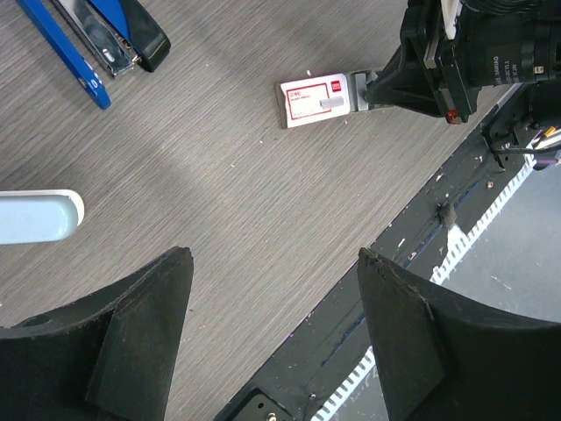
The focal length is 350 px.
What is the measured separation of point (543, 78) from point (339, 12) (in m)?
0.188

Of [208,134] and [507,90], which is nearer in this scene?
[208,134]

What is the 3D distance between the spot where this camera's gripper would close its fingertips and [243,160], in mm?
176

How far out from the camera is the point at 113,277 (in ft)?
0.918

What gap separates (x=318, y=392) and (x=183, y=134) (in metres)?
0.315

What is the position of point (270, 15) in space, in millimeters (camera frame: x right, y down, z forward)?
(-10, -172, 298)

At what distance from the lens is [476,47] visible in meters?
0.224

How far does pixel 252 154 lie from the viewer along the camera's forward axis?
0.313 metres

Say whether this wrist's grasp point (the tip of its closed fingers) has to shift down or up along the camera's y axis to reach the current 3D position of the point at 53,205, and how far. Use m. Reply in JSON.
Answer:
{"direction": "up", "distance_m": 0.022}

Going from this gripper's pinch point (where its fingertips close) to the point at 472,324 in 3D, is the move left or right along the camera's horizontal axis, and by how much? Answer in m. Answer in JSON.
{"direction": "right", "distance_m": 0.040}

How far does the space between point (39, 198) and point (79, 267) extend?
8.0 centimetres

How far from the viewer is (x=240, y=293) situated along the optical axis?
331 mm

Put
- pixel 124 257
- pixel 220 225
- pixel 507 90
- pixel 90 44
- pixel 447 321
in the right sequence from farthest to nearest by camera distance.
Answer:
pixel 507 90
pixel 220 225
pixel 124 257
pixel 90 44
pixel 447 321

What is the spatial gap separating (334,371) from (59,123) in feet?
1.199

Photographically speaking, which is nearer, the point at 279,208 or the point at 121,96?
the point at 121,96

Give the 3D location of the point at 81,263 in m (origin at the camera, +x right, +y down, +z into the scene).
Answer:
(-0.157, 0.040, 0.268)

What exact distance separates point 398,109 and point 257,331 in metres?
0.279

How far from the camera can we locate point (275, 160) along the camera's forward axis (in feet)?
1.061

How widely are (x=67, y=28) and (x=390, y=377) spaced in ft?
0.951

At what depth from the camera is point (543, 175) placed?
513 millimetres

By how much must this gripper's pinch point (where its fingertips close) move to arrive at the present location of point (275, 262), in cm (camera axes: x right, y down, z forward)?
(-0.2, 3.2, 19.2)

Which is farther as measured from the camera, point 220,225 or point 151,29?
point 220,225

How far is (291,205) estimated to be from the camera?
0.338 m

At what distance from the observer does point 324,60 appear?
0.327 meters

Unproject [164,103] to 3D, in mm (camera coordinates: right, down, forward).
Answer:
(-94, -87, 274)

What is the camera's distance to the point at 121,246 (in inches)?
10.96

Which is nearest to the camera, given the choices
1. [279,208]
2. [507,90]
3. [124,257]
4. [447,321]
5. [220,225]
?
[447,321]
